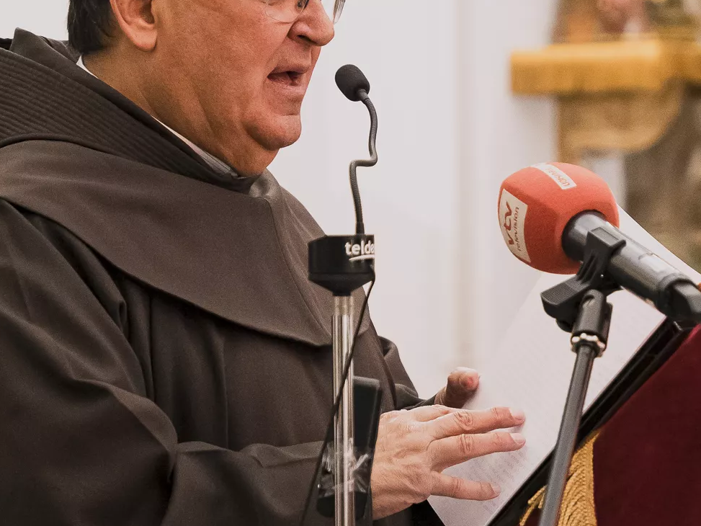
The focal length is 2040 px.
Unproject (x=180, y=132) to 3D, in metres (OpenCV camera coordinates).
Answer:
(-0.20, -0.15, 2.41)

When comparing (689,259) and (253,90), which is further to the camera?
(689,259)

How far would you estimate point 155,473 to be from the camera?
2055mm

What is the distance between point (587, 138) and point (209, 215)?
3.57 m

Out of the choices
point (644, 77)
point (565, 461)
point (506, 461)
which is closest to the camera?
point (565, 461)

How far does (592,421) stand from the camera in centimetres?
189

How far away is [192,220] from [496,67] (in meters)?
3.66

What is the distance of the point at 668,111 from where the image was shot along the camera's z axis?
566 cm

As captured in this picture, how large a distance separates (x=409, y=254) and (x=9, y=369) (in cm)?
405

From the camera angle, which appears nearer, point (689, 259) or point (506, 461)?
point (506, 461)

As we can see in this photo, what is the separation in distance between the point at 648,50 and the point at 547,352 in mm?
3683

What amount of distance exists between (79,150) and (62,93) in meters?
0.08

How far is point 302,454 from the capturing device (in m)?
2.12

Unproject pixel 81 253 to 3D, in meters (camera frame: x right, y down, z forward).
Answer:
(-0.28, -0.01, 2.20)

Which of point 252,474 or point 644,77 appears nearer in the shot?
point 252,474

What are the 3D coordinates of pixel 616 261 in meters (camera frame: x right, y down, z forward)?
(0.22, 0.00, 1.69)

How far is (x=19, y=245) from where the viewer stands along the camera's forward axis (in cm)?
215

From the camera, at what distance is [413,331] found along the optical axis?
238 inches

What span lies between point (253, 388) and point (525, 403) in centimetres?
42

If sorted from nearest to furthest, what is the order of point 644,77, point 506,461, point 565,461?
point 565,461 → point 506,461 → point 644,77

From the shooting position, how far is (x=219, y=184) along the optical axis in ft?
7.95

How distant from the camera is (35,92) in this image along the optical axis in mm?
2372

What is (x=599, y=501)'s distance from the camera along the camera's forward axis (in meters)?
1.89
